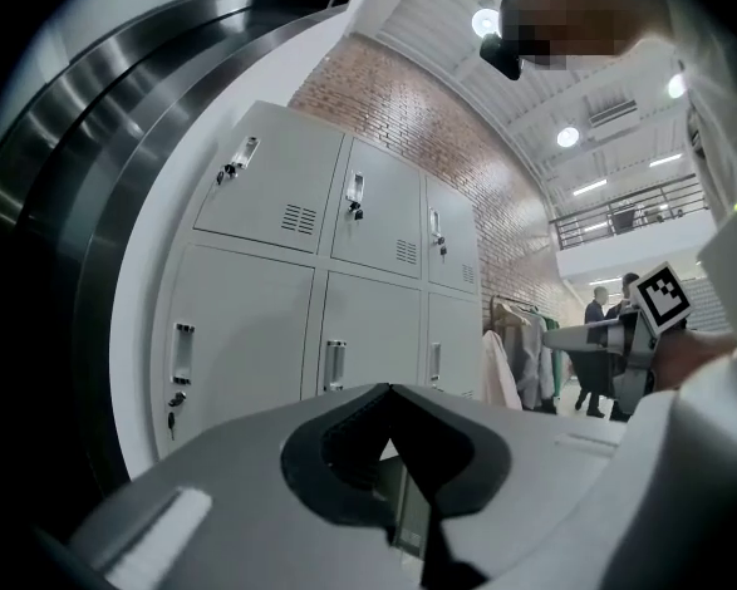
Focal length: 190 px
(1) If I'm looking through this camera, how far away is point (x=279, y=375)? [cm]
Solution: It's roughly 30 cm from the lens.
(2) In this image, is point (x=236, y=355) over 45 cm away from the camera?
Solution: no
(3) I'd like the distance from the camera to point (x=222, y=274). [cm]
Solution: The camera is 28 cm from point (x=222, y=274).
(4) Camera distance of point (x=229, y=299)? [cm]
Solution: Close to 28 cm.
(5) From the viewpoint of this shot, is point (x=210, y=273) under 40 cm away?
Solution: yes
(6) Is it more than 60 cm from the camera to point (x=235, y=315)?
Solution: no
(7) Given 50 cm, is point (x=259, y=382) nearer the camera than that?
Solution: yes
